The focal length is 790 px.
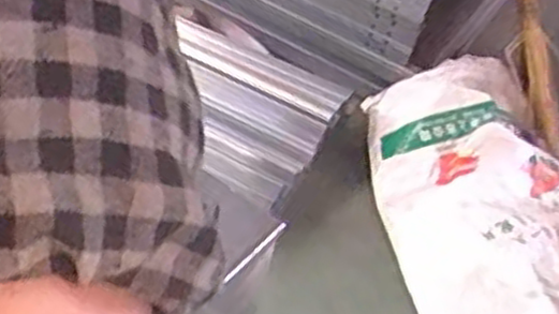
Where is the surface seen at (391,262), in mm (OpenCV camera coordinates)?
(198, 194, 1490)

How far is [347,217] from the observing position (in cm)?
151.3

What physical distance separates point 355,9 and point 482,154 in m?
0.37

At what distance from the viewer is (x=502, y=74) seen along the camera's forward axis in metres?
1.59

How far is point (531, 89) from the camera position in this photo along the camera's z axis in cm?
161.7

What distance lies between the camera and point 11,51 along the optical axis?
0.10 metres

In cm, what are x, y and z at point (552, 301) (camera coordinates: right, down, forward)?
(44.3, 24.2, 139.3)

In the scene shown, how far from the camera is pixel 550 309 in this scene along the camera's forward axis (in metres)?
1.36

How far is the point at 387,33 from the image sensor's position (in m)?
1.63

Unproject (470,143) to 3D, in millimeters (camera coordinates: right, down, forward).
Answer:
(345, -24, 1541)

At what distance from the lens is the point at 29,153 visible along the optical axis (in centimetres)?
10.4

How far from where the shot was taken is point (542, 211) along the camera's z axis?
1.51m

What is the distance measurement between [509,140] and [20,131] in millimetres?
1509

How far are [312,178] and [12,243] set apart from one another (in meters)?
1.42

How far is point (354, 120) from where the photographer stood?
1654 mm
